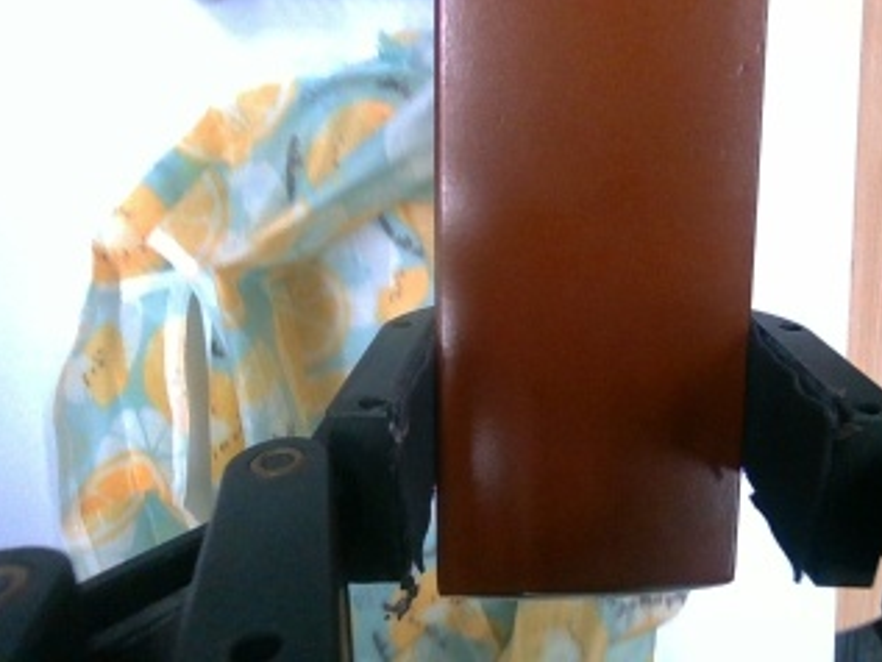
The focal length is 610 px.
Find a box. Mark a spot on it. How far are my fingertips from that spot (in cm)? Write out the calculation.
Where the fingertips would meet: at (575, 362), depth ≈ 11.2 cm
Box: at (588, 273), depth ≈ 8.8 cm
Ahead = object depth - fingertip depth = 8.8 - 11.2 = -2.4 cm
Right of the fingertips ≈ 0.0 cm
Down from the fingertips ≈ -1.4 cm
Straight-line distance = √(ahead² + right² + down²) = √((-2.4)² + 0.0² + (-1.4)²) = 2.8 cm
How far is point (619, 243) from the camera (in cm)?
8.8
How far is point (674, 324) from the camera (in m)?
0.089
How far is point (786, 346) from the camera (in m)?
0.085
